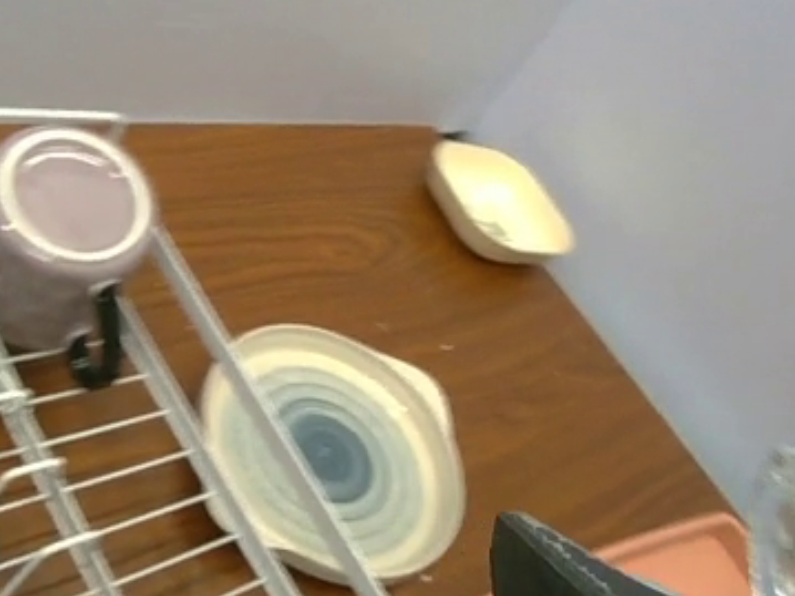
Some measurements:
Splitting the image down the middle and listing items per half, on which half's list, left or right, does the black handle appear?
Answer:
Left.
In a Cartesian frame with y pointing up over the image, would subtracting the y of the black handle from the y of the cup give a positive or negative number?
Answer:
Positive.
